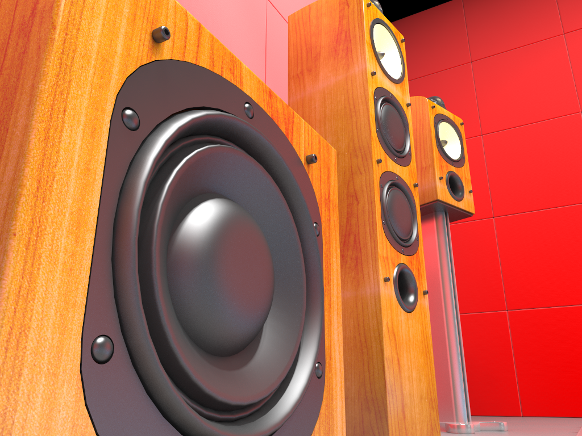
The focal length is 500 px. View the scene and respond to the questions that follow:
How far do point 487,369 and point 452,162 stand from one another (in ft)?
4.53

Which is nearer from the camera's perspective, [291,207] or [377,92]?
[291,207]

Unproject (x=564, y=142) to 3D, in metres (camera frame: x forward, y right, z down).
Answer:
(2.64, 1.43, -0.40)

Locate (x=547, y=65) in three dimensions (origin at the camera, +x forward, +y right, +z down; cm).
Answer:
(281, 143, -85)

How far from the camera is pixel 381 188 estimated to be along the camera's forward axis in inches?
40.7

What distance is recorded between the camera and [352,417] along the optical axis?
91 centimetres

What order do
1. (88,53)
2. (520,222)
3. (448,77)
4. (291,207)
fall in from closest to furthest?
1. (88,53)
2. (291,207)
3. (520,222)
4. (448,77)

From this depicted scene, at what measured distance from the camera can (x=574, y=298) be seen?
2410mm

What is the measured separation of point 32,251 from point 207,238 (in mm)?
132

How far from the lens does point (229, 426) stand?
336 millimetres

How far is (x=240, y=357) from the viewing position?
386 mm

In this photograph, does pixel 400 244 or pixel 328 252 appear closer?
pixel 328 252

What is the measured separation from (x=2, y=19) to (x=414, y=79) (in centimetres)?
316

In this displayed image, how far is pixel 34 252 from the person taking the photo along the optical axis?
23 centimetres

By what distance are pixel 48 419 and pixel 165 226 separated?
0.43 ft

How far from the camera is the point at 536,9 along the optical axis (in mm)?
2935

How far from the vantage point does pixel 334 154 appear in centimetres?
58

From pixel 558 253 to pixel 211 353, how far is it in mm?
2555

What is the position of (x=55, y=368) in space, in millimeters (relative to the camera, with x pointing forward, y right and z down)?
(234, -110, 70)

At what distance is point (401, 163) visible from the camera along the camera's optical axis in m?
1.14

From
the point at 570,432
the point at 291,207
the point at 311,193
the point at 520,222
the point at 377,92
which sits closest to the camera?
the point at 291,207

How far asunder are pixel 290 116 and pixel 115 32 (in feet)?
0.72
